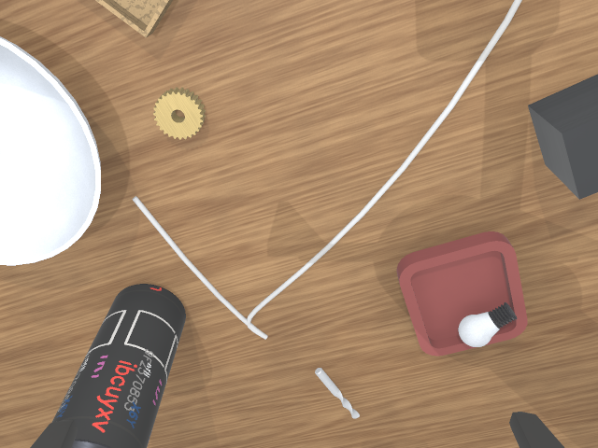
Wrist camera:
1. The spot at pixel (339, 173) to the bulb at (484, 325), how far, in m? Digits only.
0.150
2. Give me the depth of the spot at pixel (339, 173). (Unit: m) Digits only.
0.315
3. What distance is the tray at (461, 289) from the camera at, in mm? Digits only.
357
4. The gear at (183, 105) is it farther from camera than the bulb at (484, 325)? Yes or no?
no
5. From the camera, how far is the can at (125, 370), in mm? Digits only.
290
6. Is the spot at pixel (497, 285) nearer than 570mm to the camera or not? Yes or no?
yes
